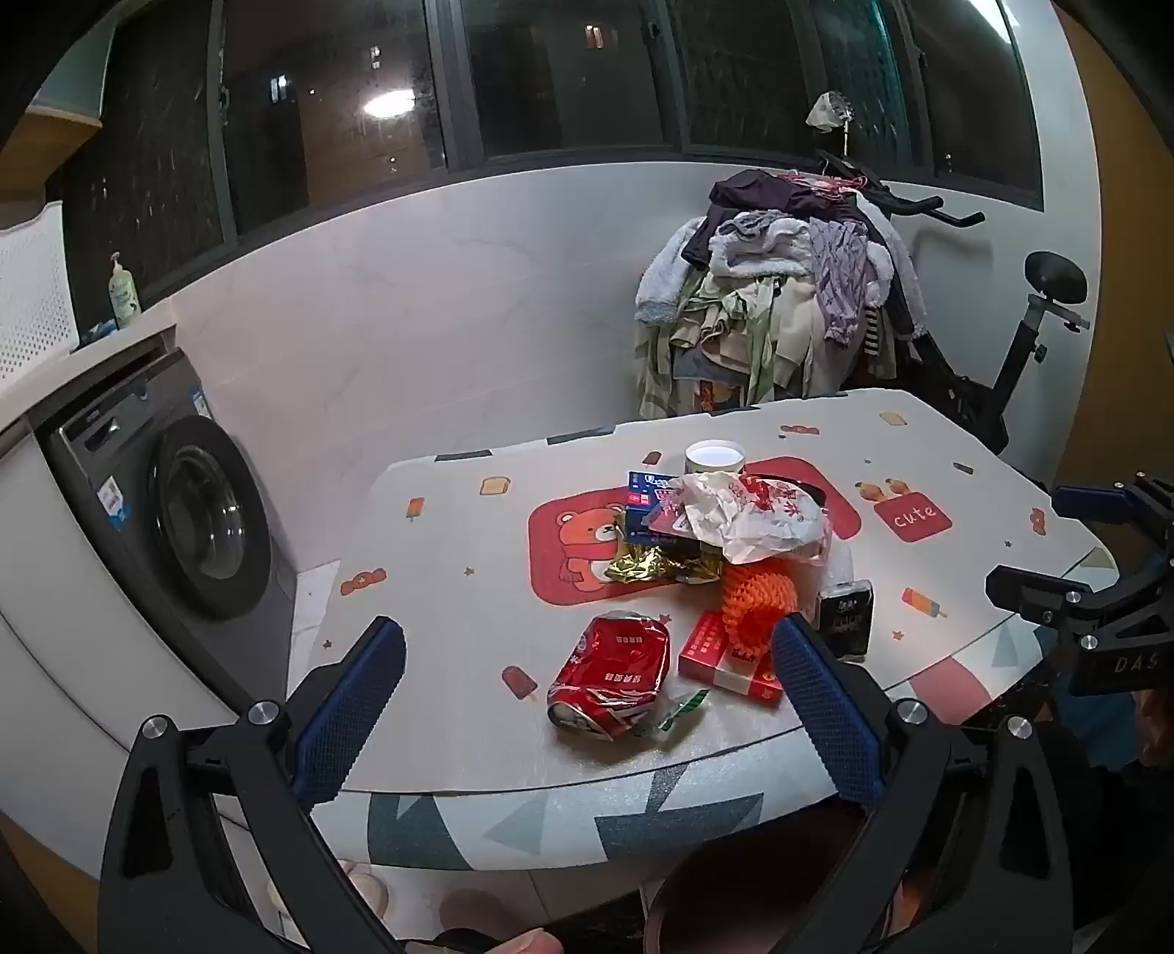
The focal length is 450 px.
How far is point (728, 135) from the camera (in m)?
1.313
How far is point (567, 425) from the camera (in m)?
1.429
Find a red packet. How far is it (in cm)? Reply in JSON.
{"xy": [723, 661], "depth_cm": 32.3}
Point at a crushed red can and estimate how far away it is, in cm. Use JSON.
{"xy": [612, 674], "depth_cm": 32.7}
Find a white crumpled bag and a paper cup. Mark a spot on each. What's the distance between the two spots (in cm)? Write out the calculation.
White crumpled bag: pixel (754, 514), depth ≈ 33.4 cm
Paper cup: pixel (715, 455), depth ≈ 51.8 cm
Offset in the image plane ≈ 6.3 cm
Depth offset = 51.8 − 33.4 = 18.4 cm
Distance = √(offset in the image plane² + depth offset²) = √(6.3² + 18.4²) = 19.4 cm
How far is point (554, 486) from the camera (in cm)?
60.8
